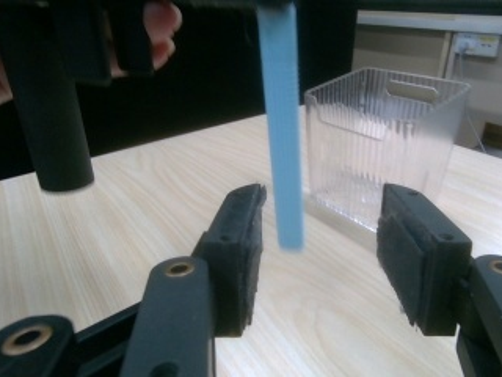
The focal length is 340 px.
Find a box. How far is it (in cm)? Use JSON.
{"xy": [410, 106], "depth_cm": 32.6}
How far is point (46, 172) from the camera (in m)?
0.156
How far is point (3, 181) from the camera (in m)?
0.401
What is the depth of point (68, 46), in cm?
11.7
